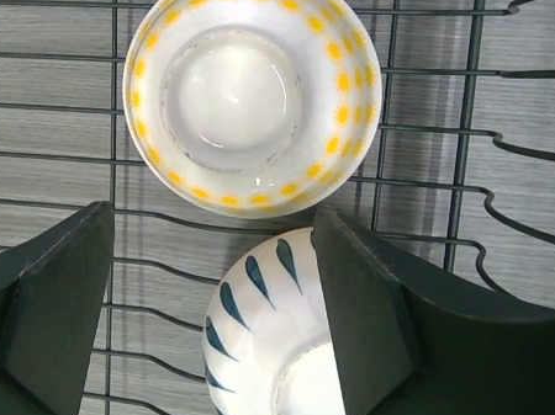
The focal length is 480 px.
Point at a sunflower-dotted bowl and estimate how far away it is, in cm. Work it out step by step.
Location: (252, 95)
Endpoints: (123, 90), (380, 90)
Size in the image = 380 - 123 = 257 px
Actual size ≈ 10.0 cm
Depth = focal length * actual size / size in the image = 480 * 10.0 / 257 = 18.7 cm
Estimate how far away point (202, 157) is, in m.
0.187
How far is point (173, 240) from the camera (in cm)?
27.0
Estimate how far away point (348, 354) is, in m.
0.111
